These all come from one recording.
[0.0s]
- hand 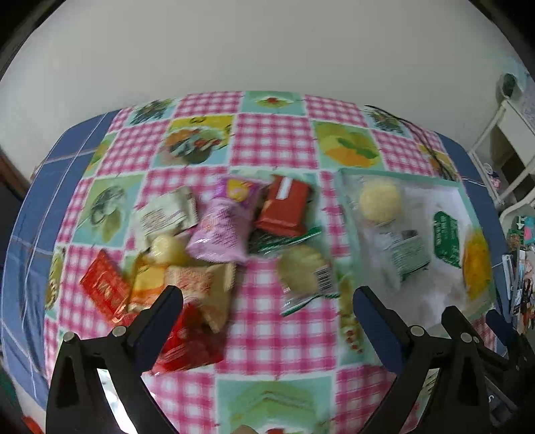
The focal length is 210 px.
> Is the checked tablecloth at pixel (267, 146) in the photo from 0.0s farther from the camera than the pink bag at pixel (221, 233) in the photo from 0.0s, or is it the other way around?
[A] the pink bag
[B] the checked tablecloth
B
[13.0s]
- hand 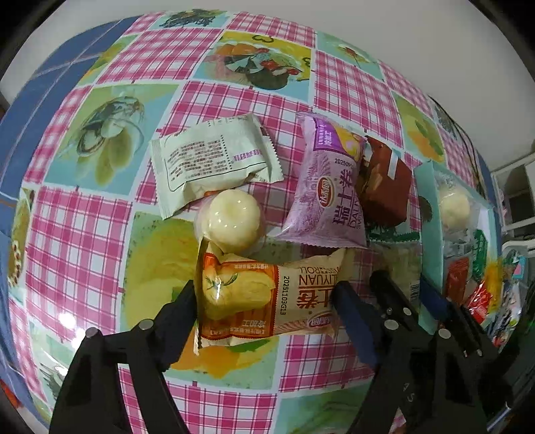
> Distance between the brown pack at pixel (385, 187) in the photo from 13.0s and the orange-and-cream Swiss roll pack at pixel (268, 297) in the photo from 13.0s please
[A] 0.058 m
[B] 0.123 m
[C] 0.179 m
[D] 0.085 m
B
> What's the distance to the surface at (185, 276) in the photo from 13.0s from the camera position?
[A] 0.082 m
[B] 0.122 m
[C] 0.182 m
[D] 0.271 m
B
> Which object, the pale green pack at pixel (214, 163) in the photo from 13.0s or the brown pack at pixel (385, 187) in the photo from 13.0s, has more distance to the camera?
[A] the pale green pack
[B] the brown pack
B
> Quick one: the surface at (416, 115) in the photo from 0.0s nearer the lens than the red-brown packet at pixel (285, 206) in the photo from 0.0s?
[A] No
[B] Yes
A
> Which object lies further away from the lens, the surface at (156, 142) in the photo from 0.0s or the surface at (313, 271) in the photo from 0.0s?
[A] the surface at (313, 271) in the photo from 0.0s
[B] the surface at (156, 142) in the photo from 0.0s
B
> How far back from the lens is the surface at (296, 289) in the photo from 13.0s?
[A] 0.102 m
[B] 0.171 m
A
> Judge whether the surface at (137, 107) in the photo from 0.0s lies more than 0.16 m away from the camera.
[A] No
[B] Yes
B
